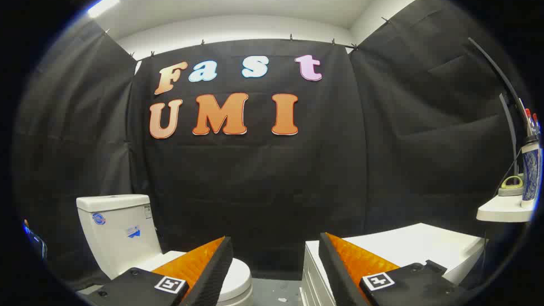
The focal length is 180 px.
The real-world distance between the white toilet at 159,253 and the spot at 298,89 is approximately 1.51 m.
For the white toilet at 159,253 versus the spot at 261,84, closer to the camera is the white toilet at 159,253.
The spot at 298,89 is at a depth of 1.29 m.
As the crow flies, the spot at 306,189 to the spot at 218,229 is 0.72 m.
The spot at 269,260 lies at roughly 1.13 m from the camera.
